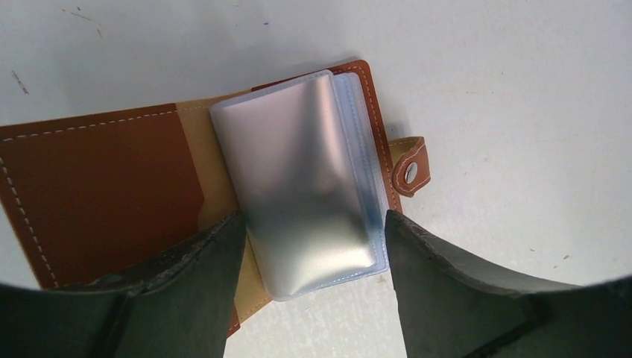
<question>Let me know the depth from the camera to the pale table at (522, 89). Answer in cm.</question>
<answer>The depth is 17.4 cm.</answer>
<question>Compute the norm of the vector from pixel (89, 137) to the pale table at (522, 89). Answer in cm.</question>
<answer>Estimated: 20.0 cm.</answer>
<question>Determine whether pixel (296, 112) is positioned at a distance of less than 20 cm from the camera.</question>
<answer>yes</answer>
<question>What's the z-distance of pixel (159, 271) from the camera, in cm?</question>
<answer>About 8.0 cm.</answer>
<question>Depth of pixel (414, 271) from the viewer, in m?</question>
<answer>Looks like 0.105 m.</answer>
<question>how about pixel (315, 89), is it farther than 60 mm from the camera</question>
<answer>yes</answer>
